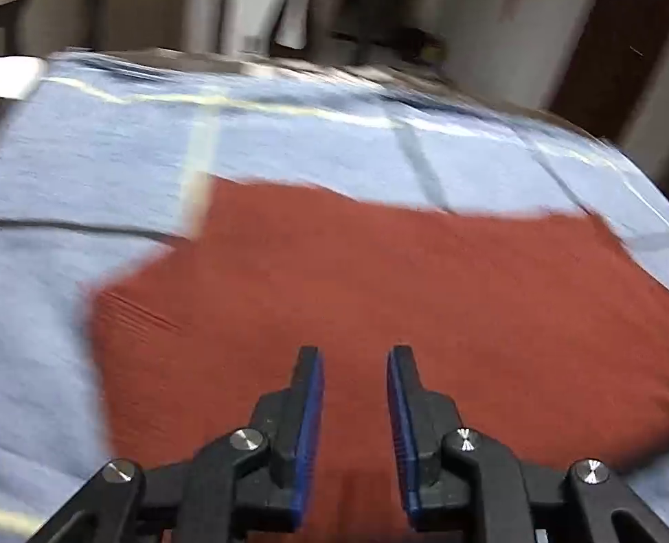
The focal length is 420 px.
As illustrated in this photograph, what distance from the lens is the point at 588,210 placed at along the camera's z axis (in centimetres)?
35.8

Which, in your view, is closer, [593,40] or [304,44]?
[304,44]

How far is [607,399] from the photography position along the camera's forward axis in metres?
0.202

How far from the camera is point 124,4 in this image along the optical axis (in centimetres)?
77.6

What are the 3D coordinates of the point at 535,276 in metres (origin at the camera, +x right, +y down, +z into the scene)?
(0.137, 0.005, 0.266)

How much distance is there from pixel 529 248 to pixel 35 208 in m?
0.342

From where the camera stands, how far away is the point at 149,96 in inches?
12.86

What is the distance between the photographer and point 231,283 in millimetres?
207

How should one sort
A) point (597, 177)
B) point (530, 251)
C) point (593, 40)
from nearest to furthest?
point (530, 251) → point (597, 177) → point (593, 40)

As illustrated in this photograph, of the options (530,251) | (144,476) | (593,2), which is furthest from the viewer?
(593,2)

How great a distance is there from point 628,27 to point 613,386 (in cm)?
289.3

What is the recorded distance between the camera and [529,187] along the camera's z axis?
360 mm

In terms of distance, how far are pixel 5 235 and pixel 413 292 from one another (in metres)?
0.247

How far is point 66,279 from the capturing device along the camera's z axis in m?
0.193

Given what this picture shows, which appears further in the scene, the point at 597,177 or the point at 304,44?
the point at 304,44

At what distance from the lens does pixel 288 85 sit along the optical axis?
1.232ft

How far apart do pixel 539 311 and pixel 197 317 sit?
0.200m

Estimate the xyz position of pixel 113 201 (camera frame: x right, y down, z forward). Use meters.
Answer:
(-0.139, -0.042, 0.238)

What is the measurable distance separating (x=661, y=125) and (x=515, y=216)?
9.837 ft

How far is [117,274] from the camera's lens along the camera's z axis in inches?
8.02

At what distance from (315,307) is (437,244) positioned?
0.105 m

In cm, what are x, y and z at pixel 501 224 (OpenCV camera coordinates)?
(12.8, -3.6, 30.6)

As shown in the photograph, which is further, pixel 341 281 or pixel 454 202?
pixel 454 202
